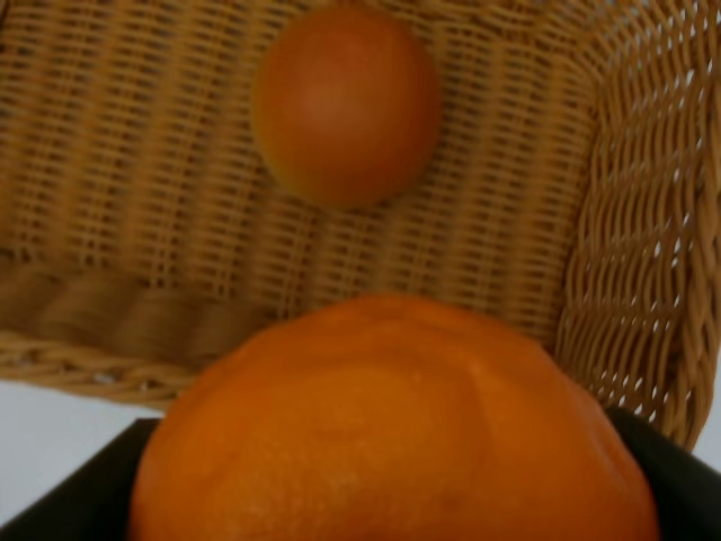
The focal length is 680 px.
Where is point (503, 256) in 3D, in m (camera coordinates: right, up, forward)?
(0.057, 0.007, 0.268)

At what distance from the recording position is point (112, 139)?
0.846ft

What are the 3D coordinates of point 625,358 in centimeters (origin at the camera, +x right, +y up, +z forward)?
(9.1, -2.9, 23.3)

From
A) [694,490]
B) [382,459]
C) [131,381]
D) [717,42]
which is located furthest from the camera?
[717,42]

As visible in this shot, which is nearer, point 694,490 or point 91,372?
point 694,490

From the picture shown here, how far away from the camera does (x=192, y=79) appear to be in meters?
0.263

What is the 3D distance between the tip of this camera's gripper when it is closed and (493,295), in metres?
0.154

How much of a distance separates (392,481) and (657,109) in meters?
0.225

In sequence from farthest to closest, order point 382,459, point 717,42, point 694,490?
point 717,42 > point 694,490 > point 382,459

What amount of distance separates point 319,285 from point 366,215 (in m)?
0.033

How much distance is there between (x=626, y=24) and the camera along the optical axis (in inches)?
10.66

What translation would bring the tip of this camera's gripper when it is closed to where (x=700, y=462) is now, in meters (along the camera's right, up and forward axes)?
(0.045, 0.003, -0.019)

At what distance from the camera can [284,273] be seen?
258 mm

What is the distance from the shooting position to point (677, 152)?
9.45 inches

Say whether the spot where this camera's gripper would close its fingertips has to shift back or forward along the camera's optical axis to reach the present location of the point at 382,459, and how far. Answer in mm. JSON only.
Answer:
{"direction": "back", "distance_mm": 43}

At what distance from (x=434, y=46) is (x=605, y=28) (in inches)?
2.70

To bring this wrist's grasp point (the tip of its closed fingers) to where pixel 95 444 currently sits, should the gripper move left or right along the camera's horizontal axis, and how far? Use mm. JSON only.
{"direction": "left", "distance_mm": 45}

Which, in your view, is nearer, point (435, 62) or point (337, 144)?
point (337, 144)

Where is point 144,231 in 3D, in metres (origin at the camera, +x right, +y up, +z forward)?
(-0.080, 0.016, 0.255)

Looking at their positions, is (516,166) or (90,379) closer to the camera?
(90,379)

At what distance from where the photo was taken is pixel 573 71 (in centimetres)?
28.1

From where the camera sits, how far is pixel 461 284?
0.866 feet

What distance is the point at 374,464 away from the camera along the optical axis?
0.077 m

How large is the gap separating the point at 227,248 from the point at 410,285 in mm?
71

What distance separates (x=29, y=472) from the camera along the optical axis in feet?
0.843

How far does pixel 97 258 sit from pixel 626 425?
19.8 centimetres
